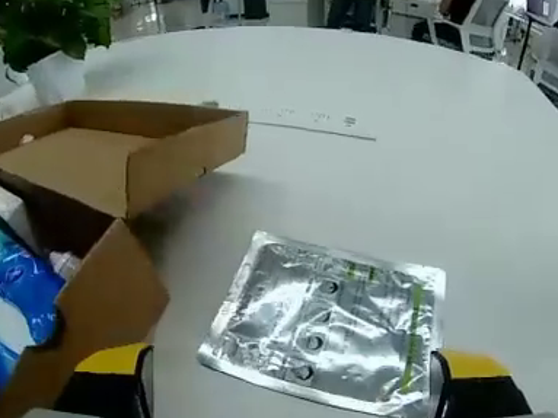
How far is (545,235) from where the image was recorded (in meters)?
0.235

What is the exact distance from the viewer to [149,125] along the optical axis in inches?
12.14

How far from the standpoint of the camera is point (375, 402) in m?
0.157

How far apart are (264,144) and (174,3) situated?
5.359 metres

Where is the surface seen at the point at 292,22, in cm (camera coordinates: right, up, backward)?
(12.4, 184.1, -263.0)

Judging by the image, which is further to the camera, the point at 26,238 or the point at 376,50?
the point at 376,50

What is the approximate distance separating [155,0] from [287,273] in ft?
19.246

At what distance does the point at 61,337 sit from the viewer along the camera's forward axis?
11.7 cm

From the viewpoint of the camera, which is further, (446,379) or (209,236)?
(209,236)

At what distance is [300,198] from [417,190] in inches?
4.74

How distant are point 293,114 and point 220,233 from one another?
218 millimetres

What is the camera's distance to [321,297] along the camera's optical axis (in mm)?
214

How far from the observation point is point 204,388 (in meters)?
0.171

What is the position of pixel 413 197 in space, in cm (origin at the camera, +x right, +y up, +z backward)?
(13.2, 1.2, -28.3)

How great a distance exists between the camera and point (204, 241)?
25.8cm

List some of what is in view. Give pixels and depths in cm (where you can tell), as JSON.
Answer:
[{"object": "blue pack", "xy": [5, 287]}, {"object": "potted plant", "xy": [54, 19], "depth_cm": 41.3}, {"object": "flat silver foil pouch", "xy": [325, 326], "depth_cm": 19.8}, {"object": "white table", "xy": [449, 150], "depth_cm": 33.8}, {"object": "box", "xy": [85, 296], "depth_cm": 13.3}]

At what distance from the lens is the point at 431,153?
33.3cm
